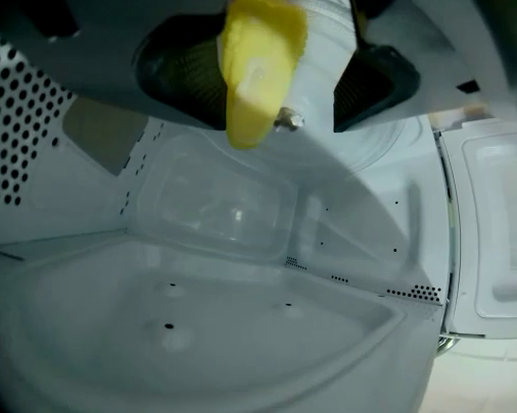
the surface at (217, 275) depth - 18.6 centimeters.
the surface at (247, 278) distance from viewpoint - 20.1 centimeters.
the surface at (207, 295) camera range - 13.2 centimeters.
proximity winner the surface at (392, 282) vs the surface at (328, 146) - The surface at (392, 282).
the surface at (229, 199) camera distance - 26.0 centimeters.
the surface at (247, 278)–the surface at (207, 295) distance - 7.9 centimeters.
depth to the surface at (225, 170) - 25.9 centimeters.
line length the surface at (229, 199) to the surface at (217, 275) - 12.4 centimeters.
